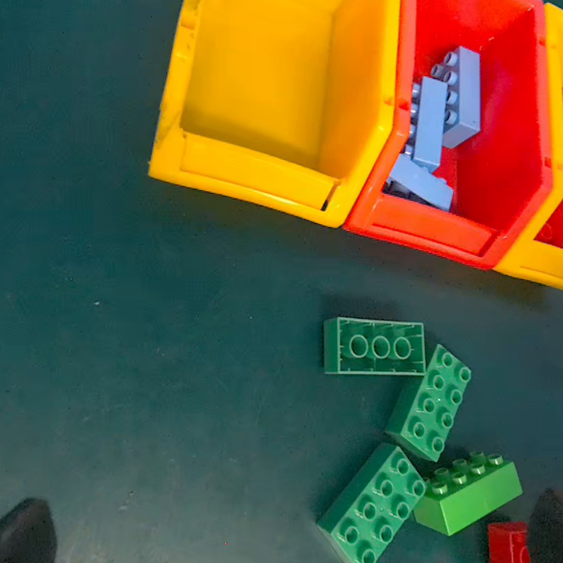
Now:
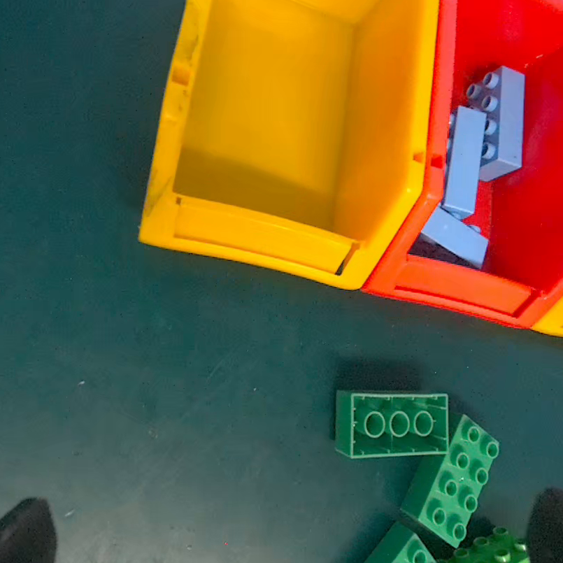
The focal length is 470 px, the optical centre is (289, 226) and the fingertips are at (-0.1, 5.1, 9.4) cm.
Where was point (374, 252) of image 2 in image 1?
[353, 188]
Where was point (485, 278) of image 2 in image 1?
[451, 218]
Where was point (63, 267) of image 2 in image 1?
[78, 201]
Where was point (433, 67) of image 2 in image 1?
[399, 30]
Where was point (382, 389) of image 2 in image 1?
[365, 318]
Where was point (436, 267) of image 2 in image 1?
[407, 206]
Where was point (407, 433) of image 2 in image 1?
[388, 356]
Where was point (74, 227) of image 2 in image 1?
[89, 170]
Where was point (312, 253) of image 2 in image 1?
[300, 190]
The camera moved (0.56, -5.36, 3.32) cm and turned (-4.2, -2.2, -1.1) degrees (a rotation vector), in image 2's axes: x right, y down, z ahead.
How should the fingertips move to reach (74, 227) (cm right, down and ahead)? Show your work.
Match in image 1: (89, 170)
Lens distortion: small
Without the rotation = (89, 170) rotated by (4.2, 2.2, 1.1) degrees = (109, 132)
Disparity in y = 132 - 227 = -95 px
Pixels from centre = 132 - 226 = -94 px
Depth = (focal length · move down - pixels from centre · move ahead) / disparity = (470 · (-5.36) - (-94) · 3.32) / (-95) = (-2519.2 - (-312.08)) / (-95) = -2207.12 / (-95) = 23.2 cm
Right of the camera = (x - centre x) · depth / focal length = (74 - 289) · 23.2 / 470 = -10.6 cm
Down from the camera = (y - centre y) · depth / focal length = (227 - 226) · 23.2 / 470 = 0.0 cm
Offset = (right, down, depth) - fingertips = (-10.6, 0.0, 23.2) - (-0.1, 5.1, 9.4) = (-10.5, -5.1, 13.8) cm
Is that point where the fingertips would close? no
